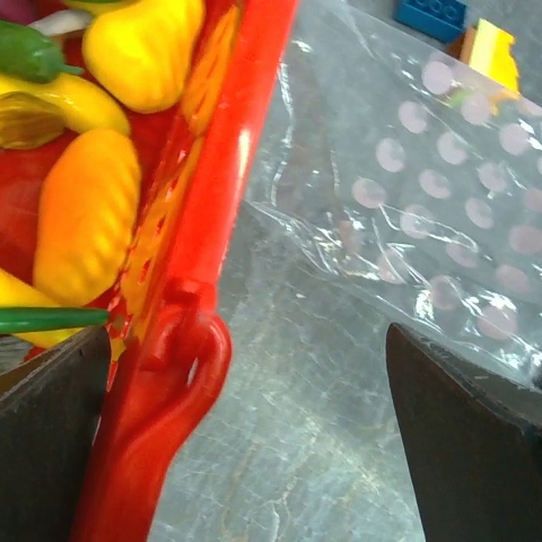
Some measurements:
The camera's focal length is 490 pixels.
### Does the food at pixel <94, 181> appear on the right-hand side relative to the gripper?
no

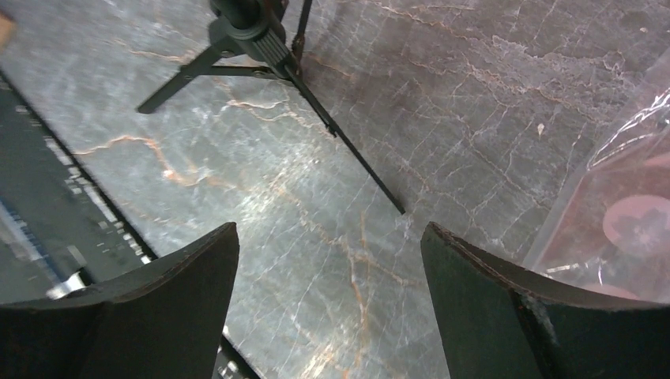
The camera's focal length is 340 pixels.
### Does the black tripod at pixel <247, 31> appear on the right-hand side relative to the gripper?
no

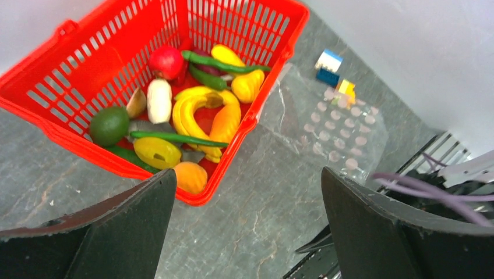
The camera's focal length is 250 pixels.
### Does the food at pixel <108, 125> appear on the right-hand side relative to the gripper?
no

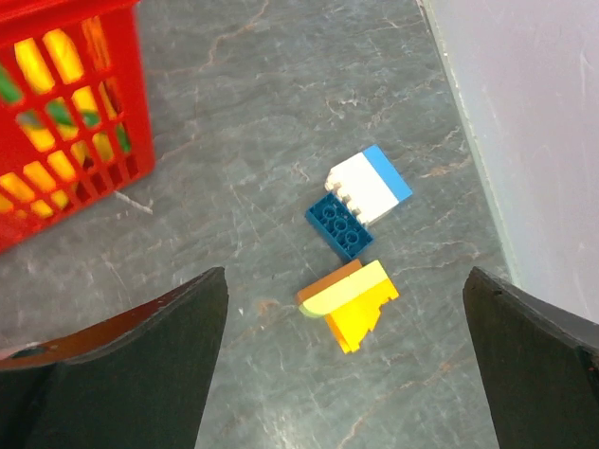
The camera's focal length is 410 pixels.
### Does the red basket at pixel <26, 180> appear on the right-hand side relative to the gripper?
no

